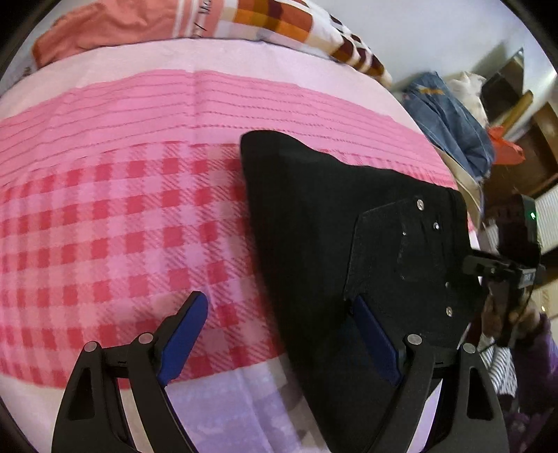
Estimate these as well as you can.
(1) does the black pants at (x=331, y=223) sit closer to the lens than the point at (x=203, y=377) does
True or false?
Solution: false
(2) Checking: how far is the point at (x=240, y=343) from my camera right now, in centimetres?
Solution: 11.3
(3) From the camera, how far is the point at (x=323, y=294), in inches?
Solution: 4.8
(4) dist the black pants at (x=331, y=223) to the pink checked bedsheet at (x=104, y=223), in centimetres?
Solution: 14.7
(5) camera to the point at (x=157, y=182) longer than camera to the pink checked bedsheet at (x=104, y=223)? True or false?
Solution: true
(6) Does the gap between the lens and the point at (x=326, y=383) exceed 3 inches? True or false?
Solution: true
